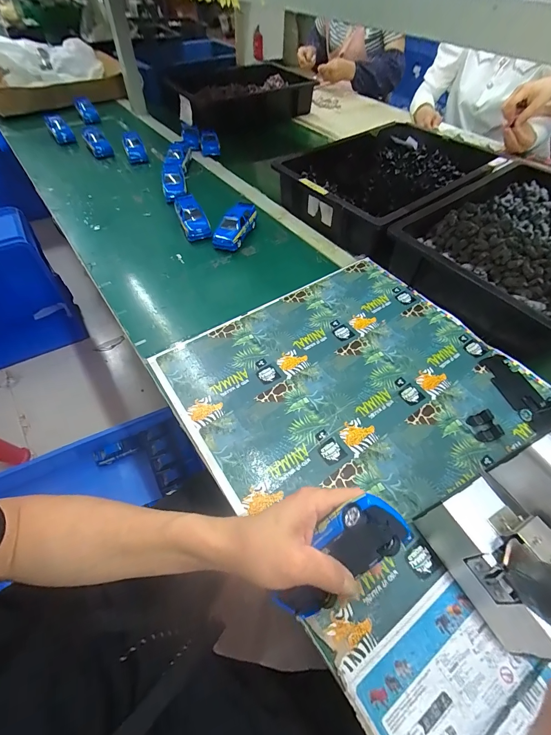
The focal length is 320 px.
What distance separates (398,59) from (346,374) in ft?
5.350

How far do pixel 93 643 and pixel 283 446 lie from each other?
11.96 inches

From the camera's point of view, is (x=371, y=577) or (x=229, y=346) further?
(x=229, y=346)

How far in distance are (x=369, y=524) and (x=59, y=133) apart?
1.504 meters

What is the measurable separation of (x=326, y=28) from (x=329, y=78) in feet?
0.551

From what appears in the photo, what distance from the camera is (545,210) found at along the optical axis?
0.685 m

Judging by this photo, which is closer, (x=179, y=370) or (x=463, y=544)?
(x=463, y=544)

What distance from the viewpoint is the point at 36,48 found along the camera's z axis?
54.54 inches

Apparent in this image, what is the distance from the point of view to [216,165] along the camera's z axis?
0.937 metres

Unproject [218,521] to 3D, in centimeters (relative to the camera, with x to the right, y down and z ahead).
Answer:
(-5.2, 14.0, 29.4)

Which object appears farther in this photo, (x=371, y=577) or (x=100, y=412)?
(x=100, y=412)

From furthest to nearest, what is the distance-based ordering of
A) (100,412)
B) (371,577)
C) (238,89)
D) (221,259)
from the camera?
(100,412)
(238,89)
(221,259)
(371,577)

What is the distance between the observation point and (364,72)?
1.285 metres

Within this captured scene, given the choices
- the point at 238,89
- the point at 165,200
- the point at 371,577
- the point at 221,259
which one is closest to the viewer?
the point at 371,577

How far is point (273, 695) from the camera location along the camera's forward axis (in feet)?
1.412

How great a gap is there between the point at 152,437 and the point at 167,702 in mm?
734

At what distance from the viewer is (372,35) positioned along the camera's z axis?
1.284 metres

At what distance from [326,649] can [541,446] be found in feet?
0.827

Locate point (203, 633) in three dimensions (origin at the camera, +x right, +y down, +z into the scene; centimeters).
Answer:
(-10.3, 38.0, 46.1)

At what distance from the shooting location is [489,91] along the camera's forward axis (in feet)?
3.482

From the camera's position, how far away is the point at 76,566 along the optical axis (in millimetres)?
316

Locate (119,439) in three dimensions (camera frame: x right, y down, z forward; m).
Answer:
(-0.488, 0.225, 1.015)

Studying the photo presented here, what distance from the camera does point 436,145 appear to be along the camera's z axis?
809 millimetres
